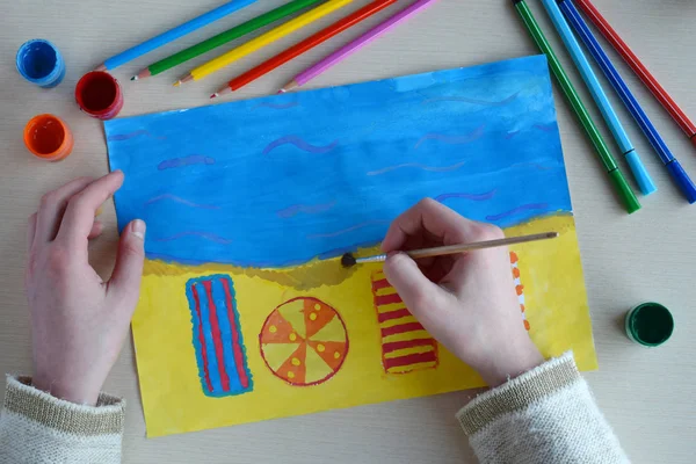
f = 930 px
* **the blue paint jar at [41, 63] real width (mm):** 35
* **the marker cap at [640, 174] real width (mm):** 9
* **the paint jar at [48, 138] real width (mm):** 34
